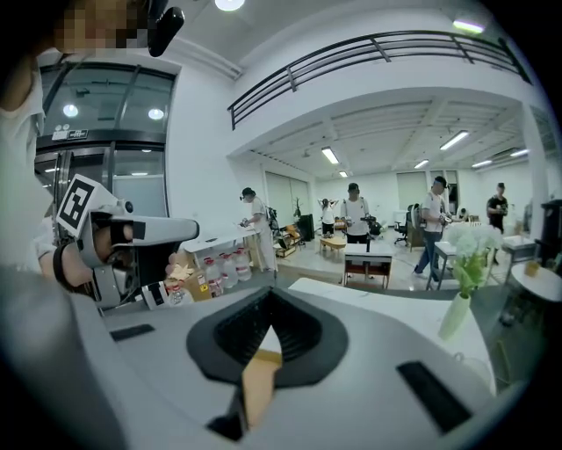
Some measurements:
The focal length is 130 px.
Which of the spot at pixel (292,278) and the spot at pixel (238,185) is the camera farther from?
The spot at pixel (238,185)
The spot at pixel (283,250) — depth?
373 centimeters
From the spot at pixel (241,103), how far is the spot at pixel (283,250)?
381 centimeters
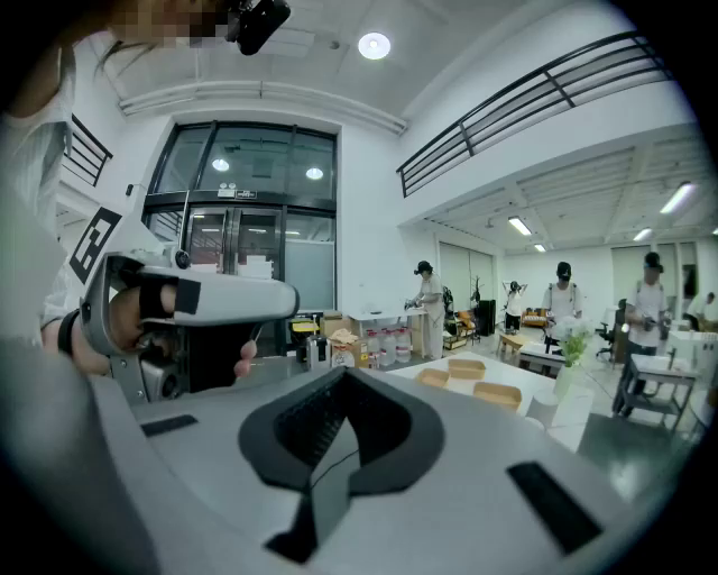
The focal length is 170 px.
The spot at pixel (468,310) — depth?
423 centimeters
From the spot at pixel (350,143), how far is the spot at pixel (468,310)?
508 centimeters
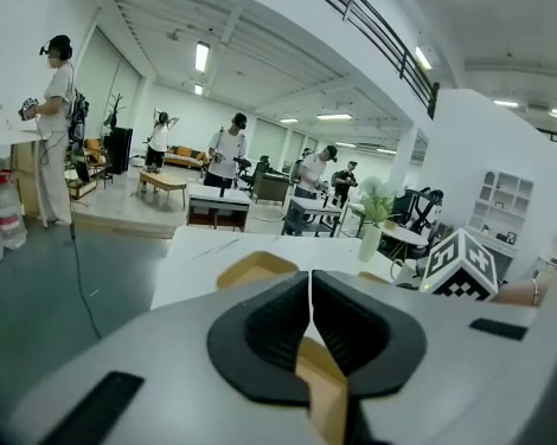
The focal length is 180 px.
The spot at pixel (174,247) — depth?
40 centimeters
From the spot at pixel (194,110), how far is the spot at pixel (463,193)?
696 centimeters
